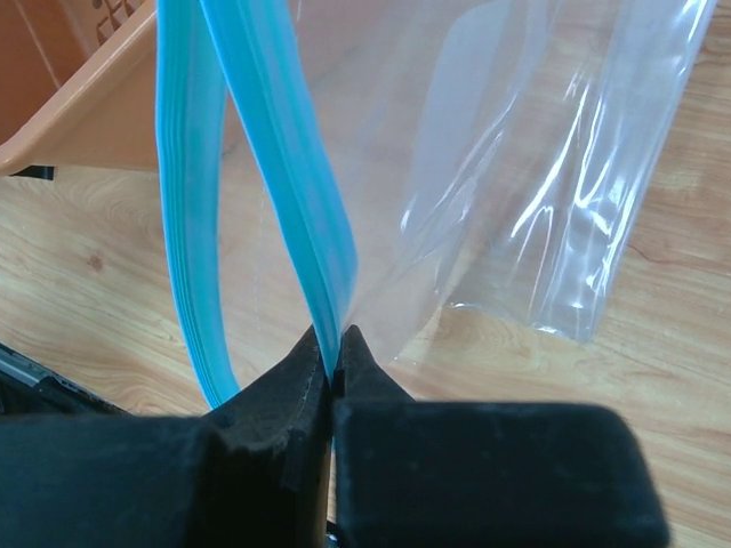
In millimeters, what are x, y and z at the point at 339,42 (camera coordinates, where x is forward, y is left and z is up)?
(335, 18, 159)

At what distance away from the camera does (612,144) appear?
286 millimetres

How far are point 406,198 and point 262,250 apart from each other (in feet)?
0.381

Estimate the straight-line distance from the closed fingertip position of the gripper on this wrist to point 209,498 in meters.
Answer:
0.109

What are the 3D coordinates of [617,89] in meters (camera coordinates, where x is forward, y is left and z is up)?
(0.283, -0.145, 0.107)

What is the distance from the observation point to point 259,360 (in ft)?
1.223

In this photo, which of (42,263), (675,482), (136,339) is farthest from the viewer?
(42,263)

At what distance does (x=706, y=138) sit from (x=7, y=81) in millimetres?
421

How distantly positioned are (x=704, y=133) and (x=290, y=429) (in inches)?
11.76

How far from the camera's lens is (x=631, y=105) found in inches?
11.08

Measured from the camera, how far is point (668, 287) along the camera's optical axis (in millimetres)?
281

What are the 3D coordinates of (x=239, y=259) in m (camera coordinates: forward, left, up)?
(0.373, 0.097, 0.011)

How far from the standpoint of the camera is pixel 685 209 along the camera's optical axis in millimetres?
276

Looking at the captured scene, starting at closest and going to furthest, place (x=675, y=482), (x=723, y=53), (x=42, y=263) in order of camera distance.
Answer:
(x=723, y=53)
(x=675, y=482)
(x=42, y=263)

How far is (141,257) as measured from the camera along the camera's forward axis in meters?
0.404

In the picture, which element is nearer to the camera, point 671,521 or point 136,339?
point 671,521

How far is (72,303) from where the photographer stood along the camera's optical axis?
1.422 feet

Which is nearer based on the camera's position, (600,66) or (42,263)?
(600,66)

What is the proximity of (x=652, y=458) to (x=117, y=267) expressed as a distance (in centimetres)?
41.7

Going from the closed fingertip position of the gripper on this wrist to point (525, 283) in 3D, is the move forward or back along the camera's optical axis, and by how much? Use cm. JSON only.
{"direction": "forward", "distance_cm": 15.7}

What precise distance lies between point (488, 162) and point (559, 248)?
2.69 inches

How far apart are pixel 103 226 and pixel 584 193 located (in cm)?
37.7

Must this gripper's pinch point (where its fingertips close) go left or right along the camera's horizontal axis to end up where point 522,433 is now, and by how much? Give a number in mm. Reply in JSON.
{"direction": "right", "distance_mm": 19}

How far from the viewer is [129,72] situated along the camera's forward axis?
8.09 inches

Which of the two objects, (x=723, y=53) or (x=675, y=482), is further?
(x=675, y=482)

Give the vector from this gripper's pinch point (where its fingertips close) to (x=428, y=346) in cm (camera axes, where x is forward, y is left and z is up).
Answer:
(18.0, -5.1, -3.1)

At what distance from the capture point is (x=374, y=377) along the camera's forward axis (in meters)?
0.099
